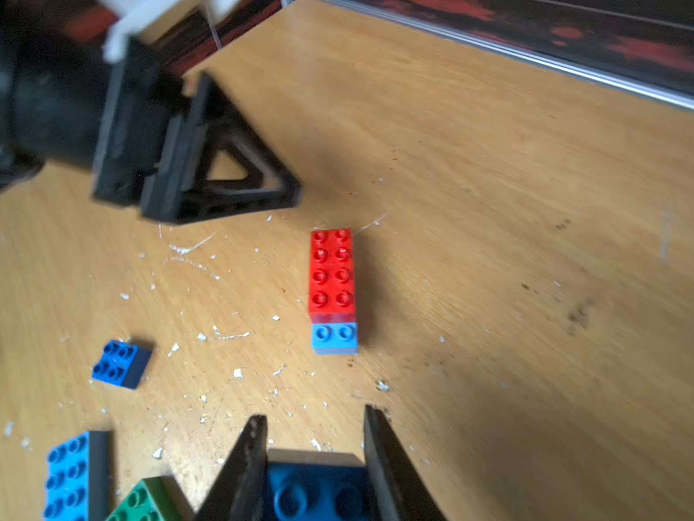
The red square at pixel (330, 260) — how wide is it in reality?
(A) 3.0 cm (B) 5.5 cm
(A) 3.0 cm
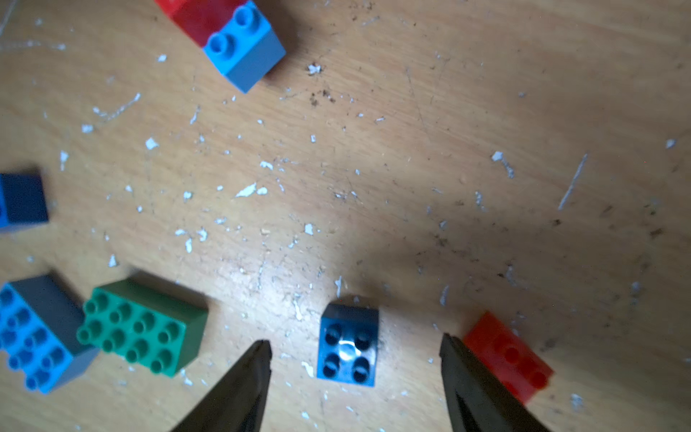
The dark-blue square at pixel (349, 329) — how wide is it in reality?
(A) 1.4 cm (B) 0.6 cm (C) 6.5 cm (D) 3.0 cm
(D) 3.0 cm
